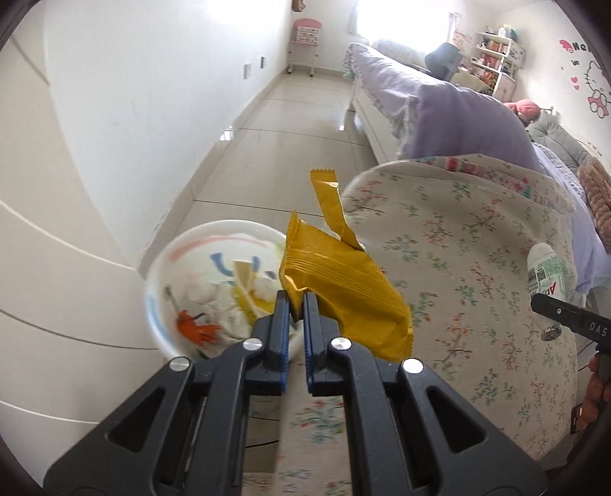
camera to the spot at pixel (482,142) distance pls
(in millimetres) Digits only. -> 241
Please tell me the depth of the spot at pixel (260,111) as seen from the camera. (in millimetres) Digits only. -> 1318
Is the spot at pixel (345,100) less than 900 mm from the camera? -> No.
How long would a straight line from the spot at pixel (152,242) to the spot at pixel (482,142) be in millimetres? Digits only. -> 721
Let me know the depth of the spot at pixel (152,242). (in millimetres) Digits only. -> 529
